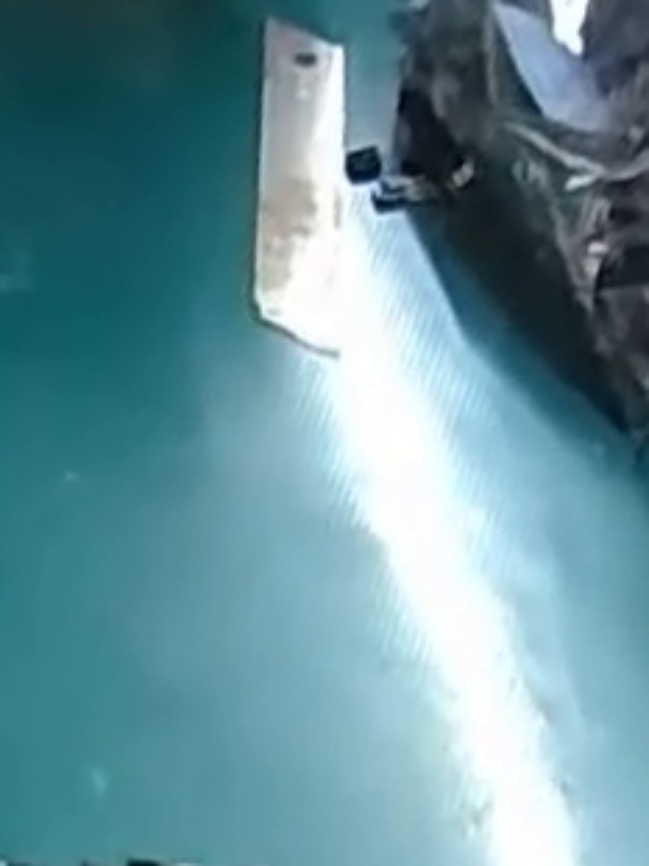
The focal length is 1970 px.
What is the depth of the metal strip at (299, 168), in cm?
41.6
